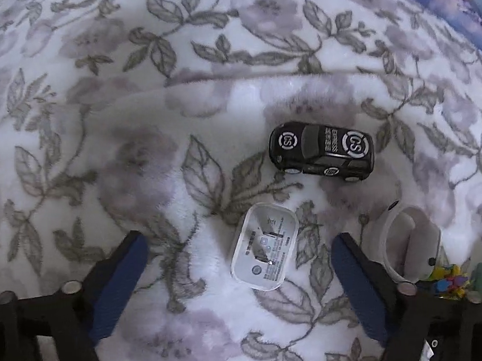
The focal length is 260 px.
Operator: Determine the physical width of the black toy car at pixel (307,148). A rough figure will do.
Robot: 3 centimeters.
Operator: What distance is the black toy car at pixel (307,148) from the camera at?
[A] 16 centimeters
[B] 32 centimeters
Robot: [A] 16 centimeters
